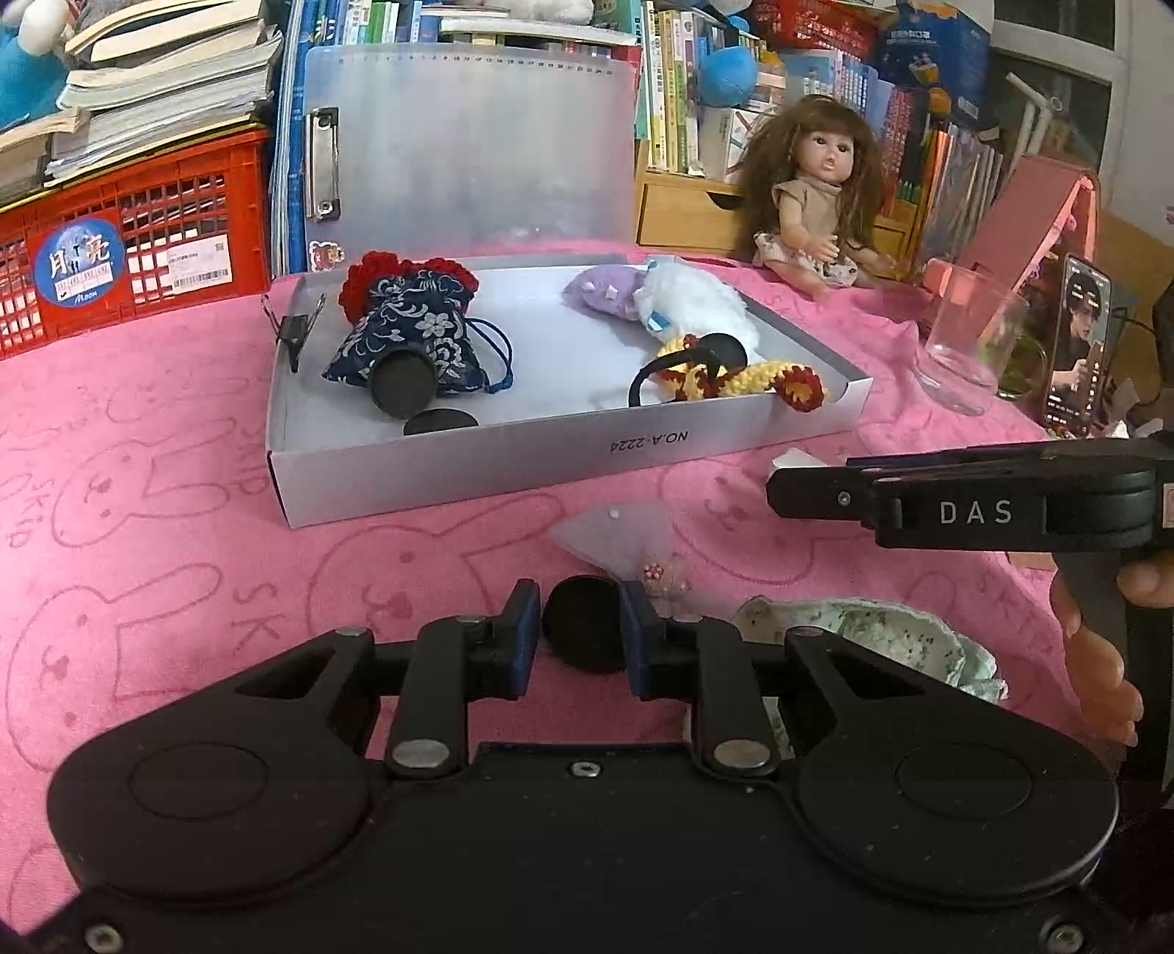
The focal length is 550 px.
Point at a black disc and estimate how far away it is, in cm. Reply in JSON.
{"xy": [584, 624], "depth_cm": 15.7}
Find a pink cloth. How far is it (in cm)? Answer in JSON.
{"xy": [169, 558], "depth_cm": 16.3}
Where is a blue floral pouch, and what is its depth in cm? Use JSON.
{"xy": [412, 334], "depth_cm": 26.5}
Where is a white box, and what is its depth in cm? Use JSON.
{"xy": [514, 470], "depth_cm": 21.2}
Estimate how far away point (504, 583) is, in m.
0.18
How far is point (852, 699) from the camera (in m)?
0.07
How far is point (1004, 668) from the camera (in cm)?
16.2
